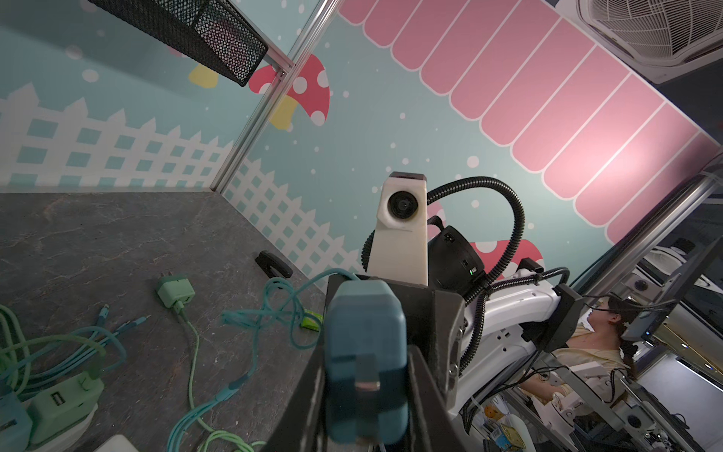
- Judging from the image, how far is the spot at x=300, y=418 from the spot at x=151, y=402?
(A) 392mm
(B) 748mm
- A
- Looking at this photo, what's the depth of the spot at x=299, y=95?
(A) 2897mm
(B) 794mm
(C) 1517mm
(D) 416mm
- B
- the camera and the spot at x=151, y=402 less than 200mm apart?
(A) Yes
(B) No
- B
